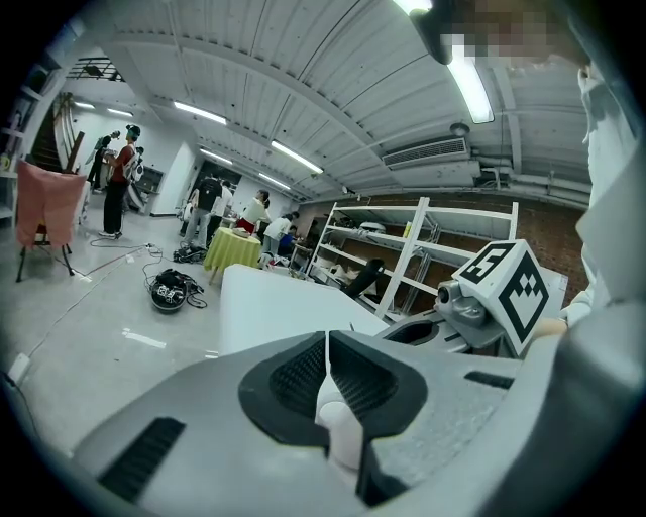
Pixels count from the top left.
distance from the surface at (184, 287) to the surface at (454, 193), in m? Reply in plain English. That's roughly 3.79 m.
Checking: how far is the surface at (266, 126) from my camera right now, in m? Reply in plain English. I'd estimate 2.58 m.
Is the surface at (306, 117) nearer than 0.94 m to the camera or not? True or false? False.
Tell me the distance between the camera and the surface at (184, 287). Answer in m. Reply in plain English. Close to 1.29 m.
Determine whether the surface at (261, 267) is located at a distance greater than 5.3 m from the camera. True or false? False.
